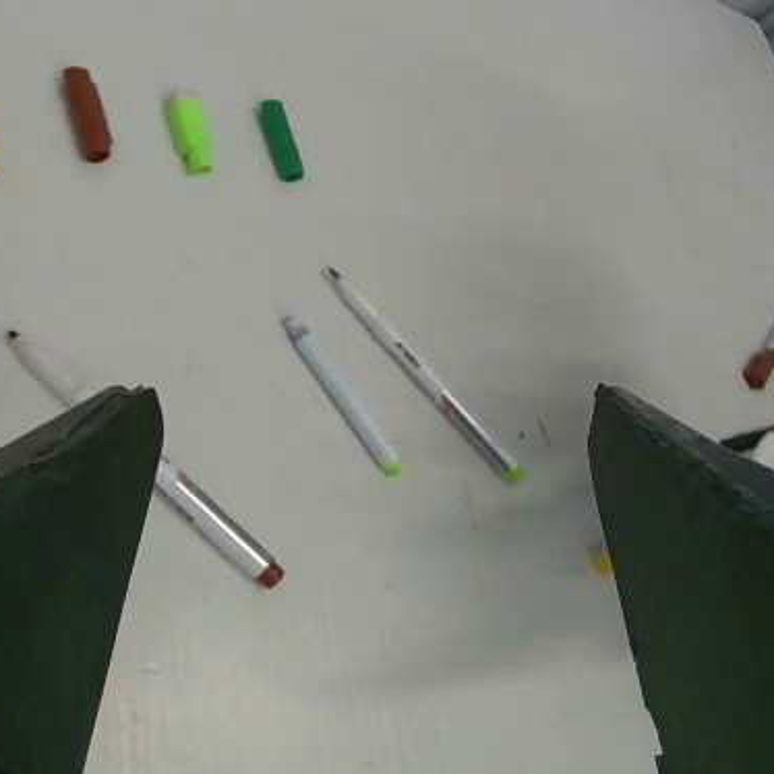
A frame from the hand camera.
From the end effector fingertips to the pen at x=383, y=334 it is 23 centimeters.
